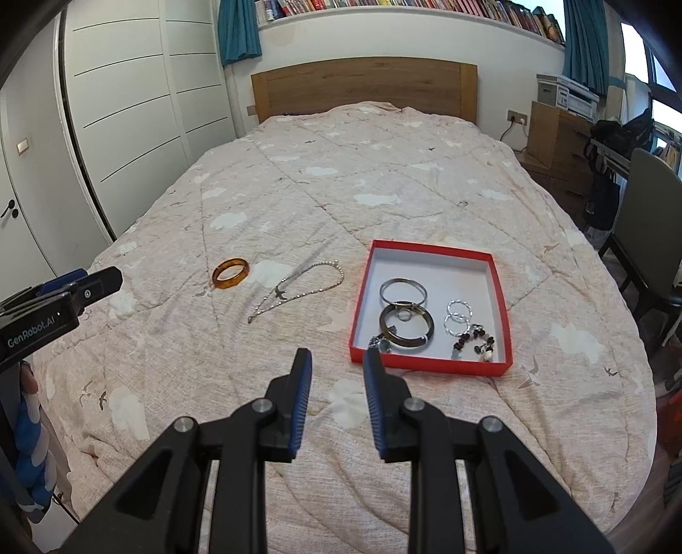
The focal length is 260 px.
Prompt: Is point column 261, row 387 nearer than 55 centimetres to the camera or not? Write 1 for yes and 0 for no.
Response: 1

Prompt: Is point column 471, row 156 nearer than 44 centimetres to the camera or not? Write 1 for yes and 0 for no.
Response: 0

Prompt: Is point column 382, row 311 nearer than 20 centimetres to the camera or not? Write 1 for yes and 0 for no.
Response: 0

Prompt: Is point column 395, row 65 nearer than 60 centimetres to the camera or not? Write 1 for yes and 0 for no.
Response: 0

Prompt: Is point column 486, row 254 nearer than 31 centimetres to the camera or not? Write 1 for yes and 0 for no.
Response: 0

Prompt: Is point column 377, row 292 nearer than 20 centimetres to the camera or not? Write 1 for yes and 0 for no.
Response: 0

